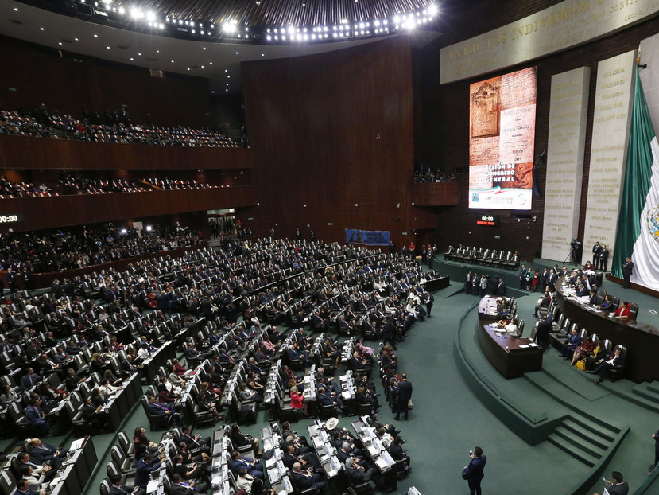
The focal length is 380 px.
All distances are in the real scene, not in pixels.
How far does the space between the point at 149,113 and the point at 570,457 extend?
31157 millimetres

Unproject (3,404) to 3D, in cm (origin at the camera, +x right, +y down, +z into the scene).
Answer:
(-681, 331, 869)

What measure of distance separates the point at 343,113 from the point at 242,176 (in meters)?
9.12

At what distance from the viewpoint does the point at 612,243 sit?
47.4ft

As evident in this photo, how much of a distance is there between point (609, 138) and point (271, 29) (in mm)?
19712

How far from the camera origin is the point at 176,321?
12.8 metres

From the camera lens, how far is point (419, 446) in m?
7.98

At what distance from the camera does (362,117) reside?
25589mm

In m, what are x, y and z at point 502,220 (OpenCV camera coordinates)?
(9.51, -1.46, 20.29)

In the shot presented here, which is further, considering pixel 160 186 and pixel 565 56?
pixel 160 186

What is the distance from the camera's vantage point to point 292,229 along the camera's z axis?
29.6 m

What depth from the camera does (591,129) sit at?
15.7 metres

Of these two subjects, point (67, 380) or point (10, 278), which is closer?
point (67, 380)

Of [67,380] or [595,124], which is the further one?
[595,124]

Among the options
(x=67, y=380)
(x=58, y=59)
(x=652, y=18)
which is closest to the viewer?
(x=67, y=380)

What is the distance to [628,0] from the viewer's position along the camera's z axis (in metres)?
13.1

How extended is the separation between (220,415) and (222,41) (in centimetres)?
2217

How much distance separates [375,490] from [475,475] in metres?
1.88

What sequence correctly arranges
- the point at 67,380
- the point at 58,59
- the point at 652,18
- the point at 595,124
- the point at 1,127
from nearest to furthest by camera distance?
the point at 67,380 → the point at 652,18 → the point at 595,124 → the point at 1,127 → the point at 58,59

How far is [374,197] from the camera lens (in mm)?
25846

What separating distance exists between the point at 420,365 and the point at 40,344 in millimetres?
10735

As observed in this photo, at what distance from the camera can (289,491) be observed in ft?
20.5

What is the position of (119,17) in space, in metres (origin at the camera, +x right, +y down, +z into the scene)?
(-10.38, -11.46, 20.12)
